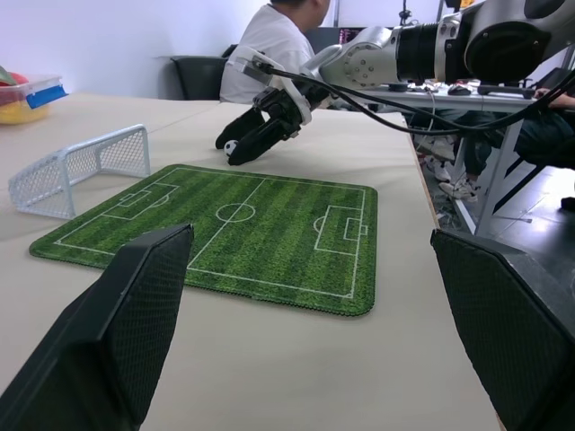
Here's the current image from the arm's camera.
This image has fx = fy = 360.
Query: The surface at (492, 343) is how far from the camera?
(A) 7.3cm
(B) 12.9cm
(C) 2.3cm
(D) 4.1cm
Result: A
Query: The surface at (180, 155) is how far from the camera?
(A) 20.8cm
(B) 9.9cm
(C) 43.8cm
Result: C
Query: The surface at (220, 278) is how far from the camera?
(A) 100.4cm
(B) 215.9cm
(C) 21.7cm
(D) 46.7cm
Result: C
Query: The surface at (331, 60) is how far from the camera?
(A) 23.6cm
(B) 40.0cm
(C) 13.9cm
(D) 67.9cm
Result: B
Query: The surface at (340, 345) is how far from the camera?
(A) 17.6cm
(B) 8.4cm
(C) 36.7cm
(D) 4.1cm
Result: A
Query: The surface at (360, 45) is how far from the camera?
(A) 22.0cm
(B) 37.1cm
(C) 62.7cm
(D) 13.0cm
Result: B
